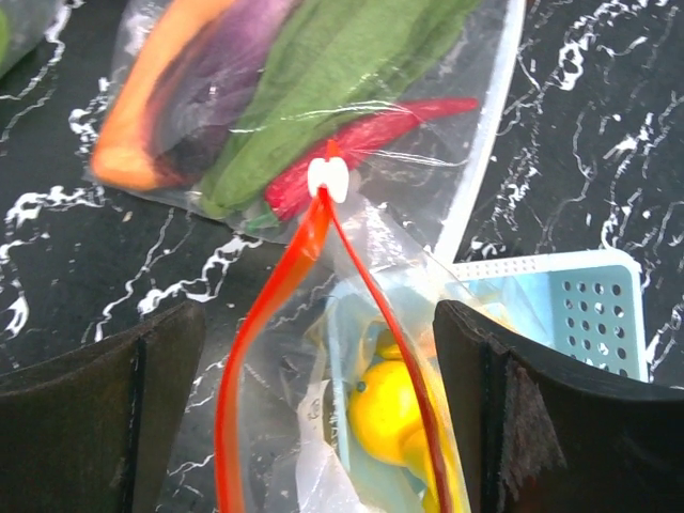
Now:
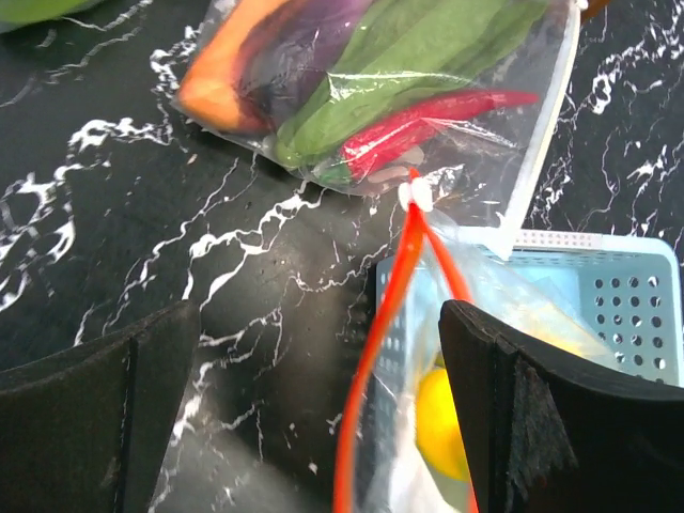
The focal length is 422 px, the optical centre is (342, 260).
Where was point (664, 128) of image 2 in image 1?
[648, 94]
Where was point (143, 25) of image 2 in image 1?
[56, 85]
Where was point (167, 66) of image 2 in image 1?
[87, 125]
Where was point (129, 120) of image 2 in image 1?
[60, 187]
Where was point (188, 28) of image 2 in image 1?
[102, 80]
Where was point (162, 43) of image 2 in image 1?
[79, 101]
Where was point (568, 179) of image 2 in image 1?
[534, 171]
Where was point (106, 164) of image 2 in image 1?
[45, 235]
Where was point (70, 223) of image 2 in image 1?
[21, 299]
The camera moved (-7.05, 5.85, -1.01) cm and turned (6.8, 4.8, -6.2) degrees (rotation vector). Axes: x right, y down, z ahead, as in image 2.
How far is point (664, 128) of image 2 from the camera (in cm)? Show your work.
Same point in image 1: (648, 94)
Lens distortion: small
Corrected for the turn = (648, 94) rotated by (-6.8, -4.8, 6.2) degrees = (600, 185)
Parallax in x = 600 - 664 = -64 px
Pixels from centre = 600 - 342 = 258 px
Depth = (focal length * move right - pixels from centre * move ahead) / parallax = (422 * (-7.05) - 258 * (-1.01)) / (-64) = (-2975.1 - (-260.58)) / (-64) = -2714.52 / (-64) = 42.4 cm
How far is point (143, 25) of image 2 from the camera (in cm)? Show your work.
Same point in image 1: (56, 85)
Lens distortion: small
Corrected for the turn = (56, 85) rotated by (-6.8, -4.8, 6.2) degrees = (35, 101)
Parallax in x = 35 - 143 = -108 px
Pixels from centre = 35 - 342 = -307 px
Depth = (focal length * move right - pixels from centre * move ahead) / parallax = (422 * (-7.05) - (-307) * (-1.01)) / (-108) = (-2975.1 - 310.07) / (-108) = -3285.17 / (-108) = 30.4 cm
